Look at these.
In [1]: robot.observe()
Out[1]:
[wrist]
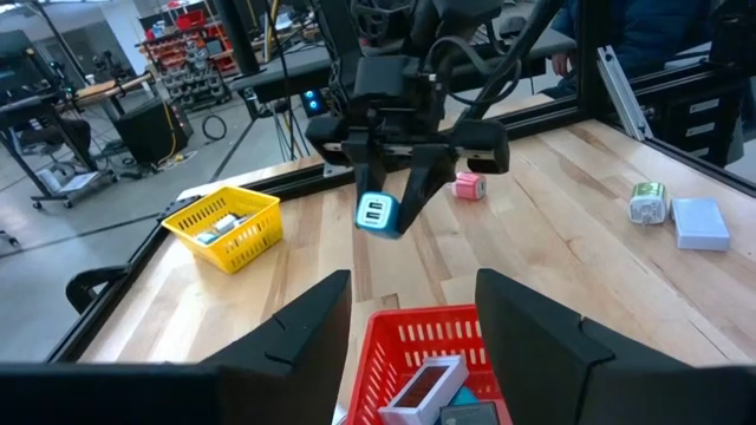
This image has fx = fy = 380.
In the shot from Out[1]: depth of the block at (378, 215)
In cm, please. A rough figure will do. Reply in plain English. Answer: The distance between the lens and the block at (378, 215) is 31 centimetres.
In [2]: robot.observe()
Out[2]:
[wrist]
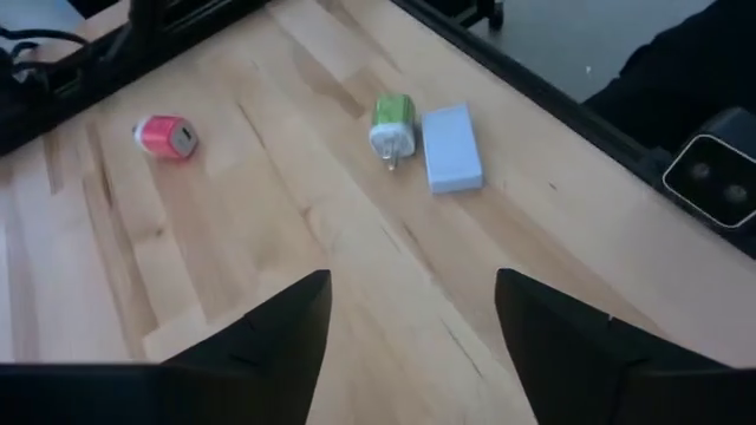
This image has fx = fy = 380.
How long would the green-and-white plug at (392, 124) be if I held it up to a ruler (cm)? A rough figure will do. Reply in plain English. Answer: Along its longest axis, the green-and-white plug at (392, 124) measures 5 centimetres.
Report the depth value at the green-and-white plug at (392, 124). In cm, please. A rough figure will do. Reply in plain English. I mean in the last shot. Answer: Measured from the camera, the green-and-white plug at (392, 124) is 25 centimetres away.
